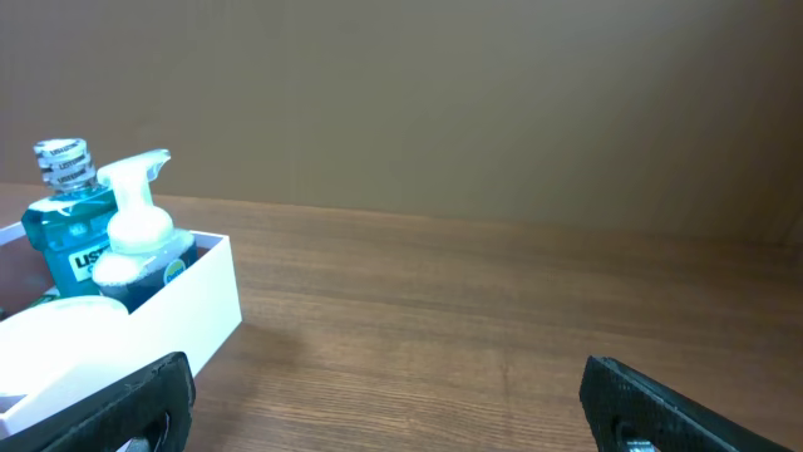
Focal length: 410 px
Operator: Is the blue bottle at <65, 220> beyond where the jaws end up after a 40 centimetres advance along their pointing direction? Write 1 for yes and 0 for no.
Robot: 0
Operator: Does the end effector have to travel left to line up with the box at <185, 322>? Write 1 for yes and 0 for no.
Robot: 1
Operator: Give me the side offset to the blue bottle at <65, 220>, measured from the fingertips. Round it. Write numbers in words.
Robot: twenty-four centimetres to the left
Operator: How far must you still advance to be level with the box at <185, 322>? Round it. Write numbers in words.
Robot: seventeen centimetres
